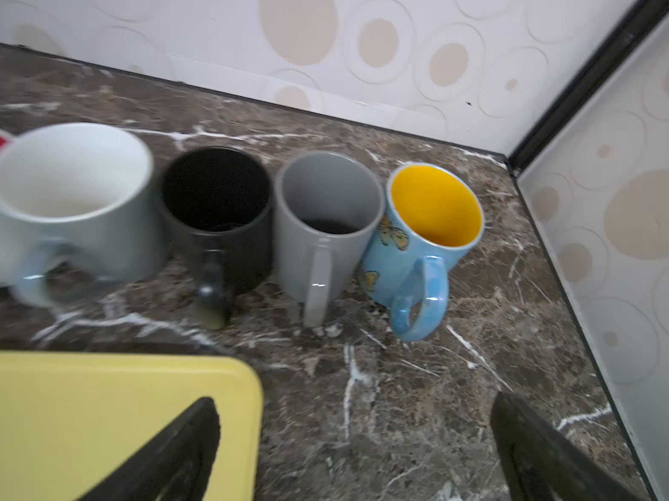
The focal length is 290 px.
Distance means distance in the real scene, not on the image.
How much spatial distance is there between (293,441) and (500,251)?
1.060ft

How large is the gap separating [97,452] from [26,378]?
0.071 metres

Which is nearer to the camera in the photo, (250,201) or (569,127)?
(250,201)

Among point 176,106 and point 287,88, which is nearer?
point 176,106

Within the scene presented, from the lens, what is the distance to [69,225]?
0.178 metres

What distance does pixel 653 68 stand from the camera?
33.2 cm

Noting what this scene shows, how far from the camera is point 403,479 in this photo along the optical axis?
0.223 m

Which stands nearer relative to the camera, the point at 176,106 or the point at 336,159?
the point at 336,159

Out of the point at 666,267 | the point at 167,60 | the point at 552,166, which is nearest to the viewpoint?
the point at 666,267

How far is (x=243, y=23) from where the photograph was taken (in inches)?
15.30

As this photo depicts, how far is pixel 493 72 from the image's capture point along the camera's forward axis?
1.360ft

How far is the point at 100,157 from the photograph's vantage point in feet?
0.724

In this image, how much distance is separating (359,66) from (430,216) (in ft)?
0.920

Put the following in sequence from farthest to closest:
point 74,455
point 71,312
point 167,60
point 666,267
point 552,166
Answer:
point 552,166
point 167,60
point 666,267
point 71,312
point 74,455

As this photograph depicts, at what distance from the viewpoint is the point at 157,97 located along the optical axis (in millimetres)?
393

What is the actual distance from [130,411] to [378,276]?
209 millimetres

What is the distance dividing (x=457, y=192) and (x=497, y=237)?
0.184m

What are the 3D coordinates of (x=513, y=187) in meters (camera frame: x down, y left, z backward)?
(-0.098, -0.298, -0.448)

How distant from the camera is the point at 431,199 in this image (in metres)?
0.259

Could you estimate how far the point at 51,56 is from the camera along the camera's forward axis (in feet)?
1.310

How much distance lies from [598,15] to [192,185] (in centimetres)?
53.7

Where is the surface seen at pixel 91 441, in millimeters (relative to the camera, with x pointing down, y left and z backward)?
(120, 161, -205)

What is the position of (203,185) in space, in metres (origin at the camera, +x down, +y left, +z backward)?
(-0.050, 0.107, -0.245)
